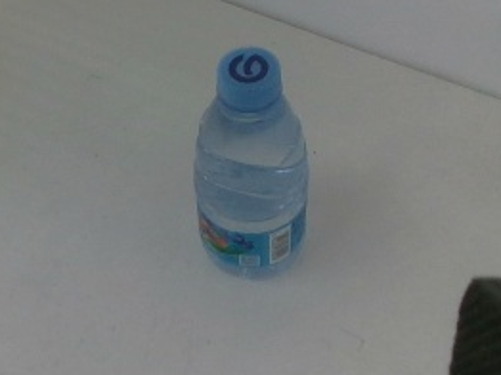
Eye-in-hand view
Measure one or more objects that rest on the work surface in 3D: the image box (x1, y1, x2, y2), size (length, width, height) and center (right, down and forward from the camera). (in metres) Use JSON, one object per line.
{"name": "clear plastic water bottle", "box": [195, 48, 308, 277], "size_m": [0.059, 0.042, 0.175], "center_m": [0.000, -0.001, 0.479]}

